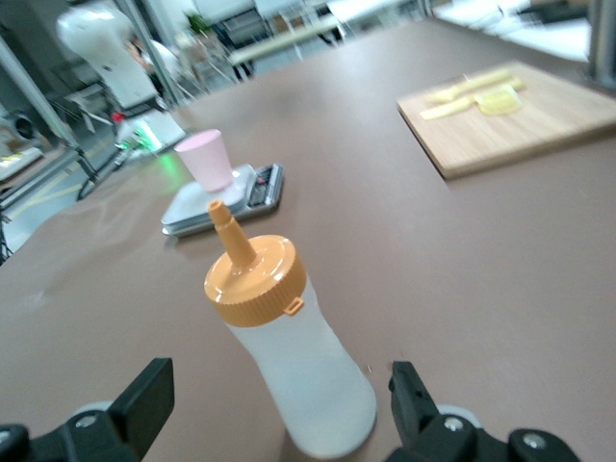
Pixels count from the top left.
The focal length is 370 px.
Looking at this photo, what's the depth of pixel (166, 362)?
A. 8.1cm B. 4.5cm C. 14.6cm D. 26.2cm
C.
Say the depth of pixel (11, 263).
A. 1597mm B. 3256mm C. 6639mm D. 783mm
D.
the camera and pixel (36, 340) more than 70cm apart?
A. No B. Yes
A.
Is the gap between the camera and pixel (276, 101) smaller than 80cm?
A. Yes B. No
B.
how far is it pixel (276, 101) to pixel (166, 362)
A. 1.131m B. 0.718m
A.
